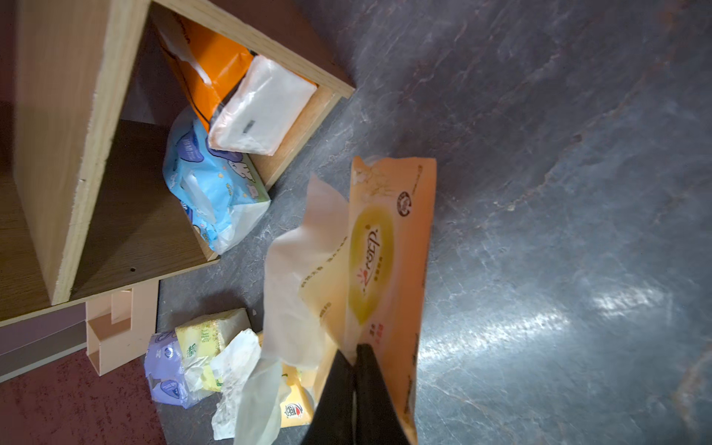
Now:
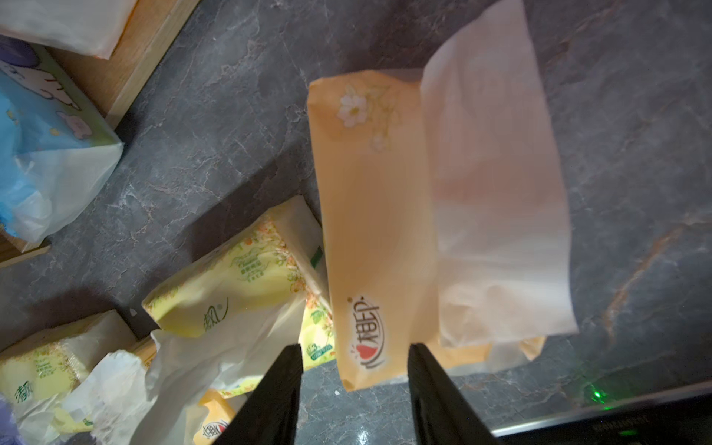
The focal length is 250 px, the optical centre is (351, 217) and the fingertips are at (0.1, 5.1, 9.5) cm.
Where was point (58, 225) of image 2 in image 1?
[231, 246]
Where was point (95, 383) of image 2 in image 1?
[229, 353]
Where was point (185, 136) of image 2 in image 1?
[303, 196]
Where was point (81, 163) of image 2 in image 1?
[251, 211]
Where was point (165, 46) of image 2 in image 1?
[301, 147]
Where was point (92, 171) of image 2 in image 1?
[254, 215]
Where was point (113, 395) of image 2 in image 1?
[237, 365]
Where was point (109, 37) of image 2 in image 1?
[275, 145]
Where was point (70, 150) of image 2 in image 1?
[248, 204]
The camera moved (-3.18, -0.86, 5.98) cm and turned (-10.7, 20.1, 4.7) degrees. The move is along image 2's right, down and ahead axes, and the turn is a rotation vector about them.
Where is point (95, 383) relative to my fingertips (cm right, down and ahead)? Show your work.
Match in image 1: (229, 353)
Lens distortion: small
With the camera's turn undone = (229, 353) rotated by (10.7, -20.1, -4.7) degrees = (126, 338)
Disparity in y = 338 - 383 = -45 px
Pixels from centre = 338 - 217 = 121 px
Depth = (focal length * move down - pixels from centre * move ahead) / disparity = (250 * (-0.86) - 121 * 5.98) / (-45) = (-215 - 723.58) / (-45) = -938.58 / (-45) = 20.9 cm
Right of the camera: about -21.5 cm
Down from the camera: about 13.0 cm
Offset = (right, down, depth) - fingertips = (-21.5, 13.0, 20.9) - (0.1, 5.1, 9.5) = (-21.6, 7.9, 11.4) cm
Between the fingers? no
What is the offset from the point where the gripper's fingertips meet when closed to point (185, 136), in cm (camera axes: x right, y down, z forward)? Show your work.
Match in image 1: (303, 196)
Lens distortion: small, but non-square pixels can throw off triangulation
Depth by eye: about 18.3 cm
Right of the camera: about -12.2 cm
Down from the camera: about -5.6 cm
Offset = (right, down, depth) - fingertips = (-12.2, -5.6, 18.3) - (0.1, 5.1, 9.5) = (-12.3, -10.7, 8.8) cm
Between the fingers? no
